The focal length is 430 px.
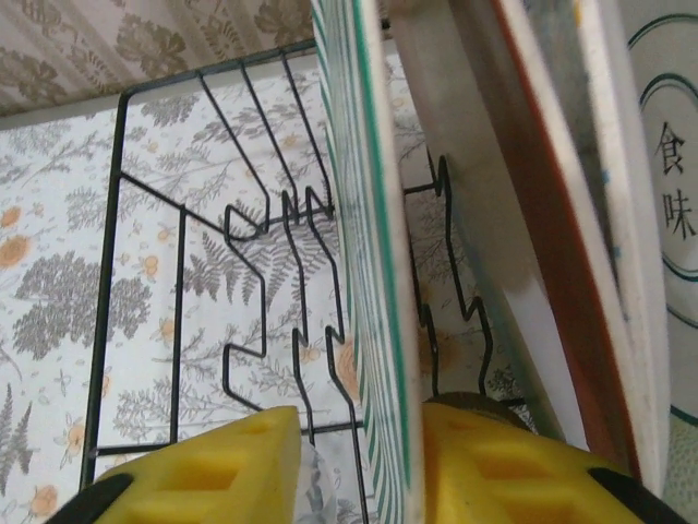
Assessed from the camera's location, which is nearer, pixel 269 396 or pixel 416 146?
pixel 269 396

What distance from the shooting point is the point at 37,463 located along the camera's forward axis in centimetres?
29.7

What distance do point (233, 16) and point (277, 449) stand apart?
413 mm

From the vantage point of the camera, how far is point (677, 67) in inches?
6.53

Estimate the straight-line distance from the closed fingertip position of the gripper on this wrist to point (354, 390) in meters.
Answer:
0.19

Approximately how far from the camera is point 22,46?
1.311 ft

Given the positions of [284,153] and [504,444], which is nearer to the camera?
[504,444]

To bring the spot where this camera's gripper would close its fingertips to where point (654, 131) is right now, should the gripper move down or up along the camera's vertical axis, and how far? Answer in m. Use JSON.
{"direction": "up", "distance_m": 0.095}

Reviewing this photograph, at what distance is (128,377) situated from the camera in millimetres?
309

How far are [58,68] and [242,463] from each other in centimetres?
50.4

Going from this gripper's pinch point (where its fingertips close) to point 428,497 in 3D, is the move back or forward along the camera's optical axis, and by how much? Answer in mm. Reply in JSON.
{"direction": "back", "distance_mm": 24}

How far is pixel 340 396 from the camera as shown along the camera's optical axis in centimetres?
27.7

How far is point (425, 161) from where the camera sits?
332 mm

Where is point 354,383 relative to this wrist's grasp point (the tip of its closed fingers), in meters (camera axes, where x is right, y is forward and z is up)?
(0.001, 0.186, -0.044)

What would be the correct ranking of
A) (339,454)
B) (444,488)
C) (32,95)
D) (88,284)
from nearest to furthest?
(444,488), (339,454), (88,284), (32,95)

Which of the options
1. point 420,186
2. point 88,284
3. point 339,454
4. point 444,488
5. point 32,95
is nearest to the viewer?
point 444,488

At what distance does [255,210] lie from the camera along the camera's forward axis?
0.34 m

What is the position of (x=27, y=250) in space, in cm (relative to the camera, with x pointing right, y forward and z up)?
(-28.5, 37.0, 1.0)

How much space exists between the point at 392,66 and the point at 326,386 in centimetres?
27.5

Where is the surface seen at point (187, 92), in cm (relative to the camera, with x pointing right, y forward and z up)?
(-16.2, 41.5, 16.6)

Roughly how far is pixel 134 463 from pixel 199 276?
278 mm

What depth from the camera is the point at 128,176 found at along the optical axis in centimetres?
23.2

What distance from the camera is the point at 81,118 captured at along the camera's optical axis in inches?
16.54

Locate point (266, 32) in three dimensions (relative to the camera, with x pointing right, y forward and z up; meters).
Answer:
(-0.081, 0.399, 0.217)

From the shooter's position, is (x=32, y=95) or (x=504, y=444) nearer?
(x=504, y=444)

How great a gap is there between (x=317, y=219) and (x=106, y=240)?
0.15 metres

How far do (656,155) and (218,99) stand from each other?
0.35 metres
